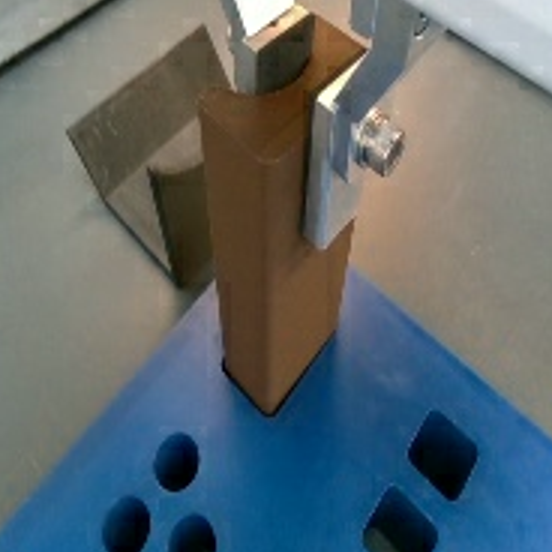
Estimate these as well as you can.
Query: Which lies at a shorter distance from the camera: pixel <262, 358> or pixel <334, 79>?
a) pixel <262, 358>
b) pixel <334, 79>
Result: b
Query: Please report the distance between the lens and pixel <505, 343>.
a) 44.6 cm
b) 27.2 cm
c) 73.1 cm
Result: b
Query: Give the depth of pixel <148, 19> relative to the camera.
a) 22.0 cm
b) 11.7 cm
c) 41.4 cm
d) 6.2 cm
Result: c
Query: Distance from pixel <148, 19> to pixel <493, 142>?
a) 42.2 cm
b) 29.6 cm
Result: b
